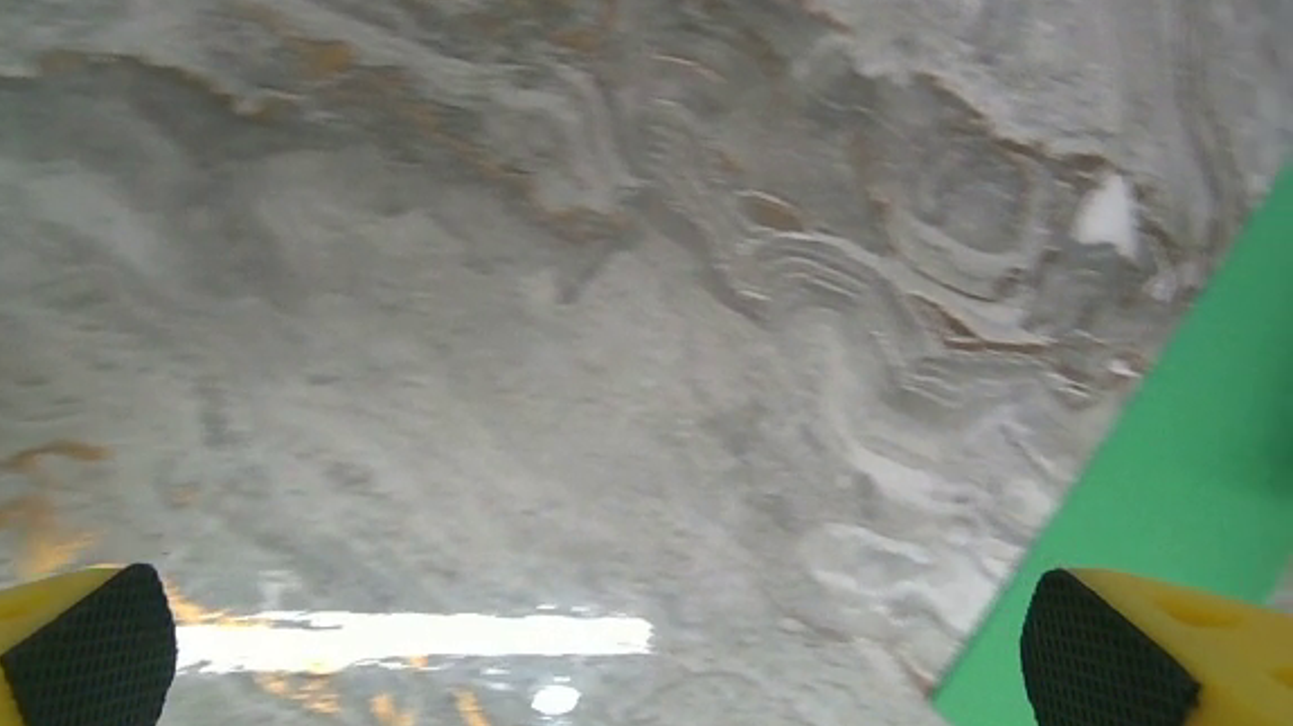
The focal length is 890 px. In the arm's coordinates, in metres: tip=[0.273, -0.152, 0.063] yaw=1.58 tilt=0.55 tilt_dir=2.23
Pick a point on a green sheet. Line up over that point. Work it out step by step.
Green sheet: at (1186, 492)
Spot straight below the gripper: (450, 471)
Gap right in the image ≈ 0.196 m
Gap up in the image ≈ -0.036 m
Image right, in the arm's axes = (cos(yaw), sin(yaw)) = (cos(1.58), sin(1.58)) = (-0.009, 1.000)
Image up, in the arm's axes = (-sin(yaw), cos(yaw)) = (-1.000, -0.009)
Move = gap right × image right + gap up × image up = 0.196 × (-0.009, 1.000) + (-0.036) × (-1.000, -0.009) = (0.034, 0.196) m
New position = tip + move = (0.273, -0.152) + (0.034, 0.196) = (0.307, 0.044) m
Length of the move = √(0.034² + 0.196²) = 0.199 m
Lined up before the move (within 0.02 m)? 0.199 ≥ 0.02, so no
